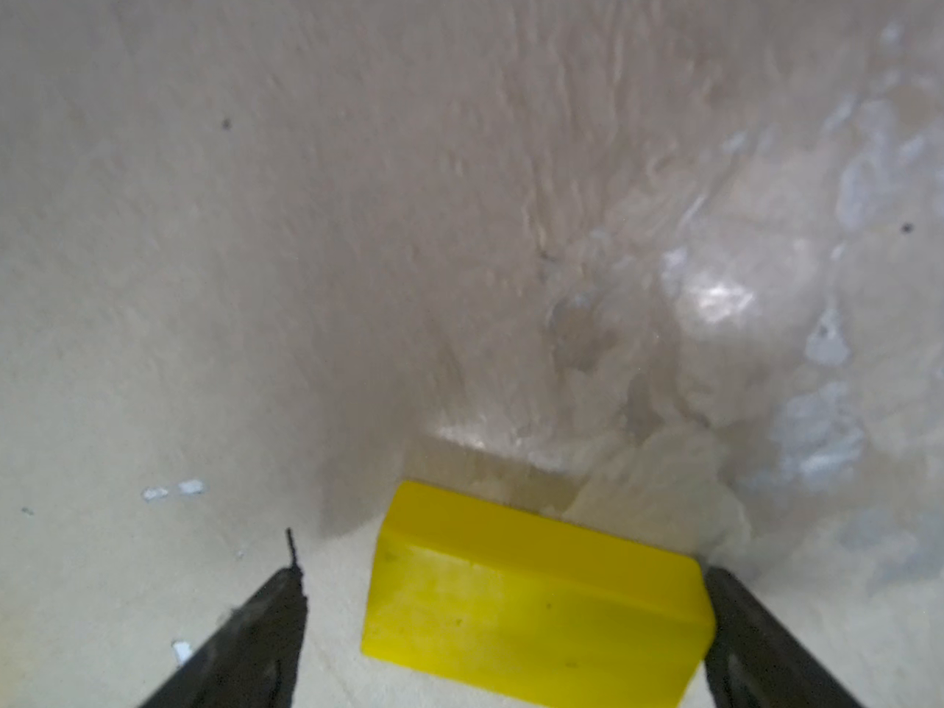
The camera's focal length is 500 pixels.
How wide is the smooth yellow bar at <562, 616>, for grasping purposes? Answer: 3.3 centimetres
